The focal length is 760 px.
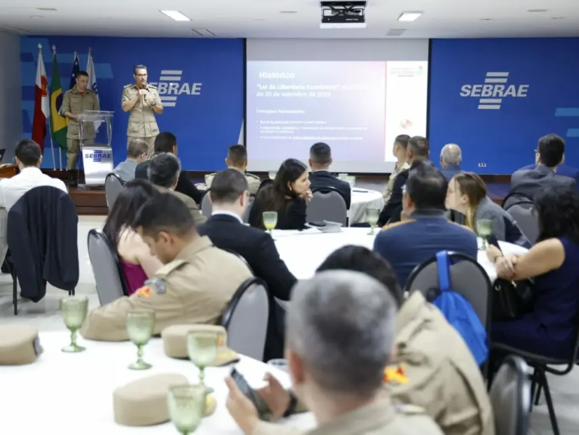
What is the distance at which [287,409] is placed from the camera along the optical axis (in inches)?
71.7

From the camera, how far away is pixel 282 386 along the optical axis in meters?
1.83

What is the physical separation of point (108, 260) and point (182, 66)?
10749 mm

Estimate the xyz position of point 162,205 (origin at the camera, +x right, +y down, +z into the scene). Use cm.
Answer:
(-44, -4, 265)

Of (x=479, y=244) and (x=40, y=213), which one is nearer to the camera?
(x=479, y=244)

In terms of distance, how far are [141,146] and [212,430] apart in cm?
561

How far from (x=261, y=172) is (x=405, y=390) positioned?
1244cm

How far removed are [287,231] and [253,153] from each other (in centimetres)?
919

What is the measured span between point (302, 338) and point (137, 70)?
10.8m

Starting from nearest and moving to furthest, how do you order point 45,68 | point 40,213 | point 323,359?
point 323,359 < point 40,213 < point 45,68

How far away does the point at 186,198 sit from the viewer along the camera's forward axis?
4904 mm

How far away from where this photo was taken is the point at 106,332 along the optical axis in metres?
2.46

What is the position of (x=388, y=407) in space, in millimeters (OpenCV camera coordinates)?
(153, 293, 1171)

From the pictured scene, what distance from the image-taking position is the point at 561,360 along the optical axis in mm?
3297

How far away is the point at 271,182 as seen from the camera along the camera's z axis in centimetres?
548

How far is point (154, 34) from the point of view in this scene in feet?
43.7

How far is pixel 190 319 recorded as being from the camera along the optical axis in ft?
8.15

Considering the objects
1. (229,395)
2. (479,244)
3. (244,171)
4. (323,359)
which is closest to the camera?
(323,359)

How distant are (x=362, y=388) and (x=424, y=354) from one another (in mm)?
593

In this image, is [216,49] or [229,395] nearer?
[229,395]

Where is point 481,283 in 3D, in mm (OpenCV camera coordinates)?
(787, 271, 3106)

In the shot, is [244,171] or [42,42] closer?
[244,171]

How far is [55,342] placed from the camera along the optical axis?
2445 millimetres
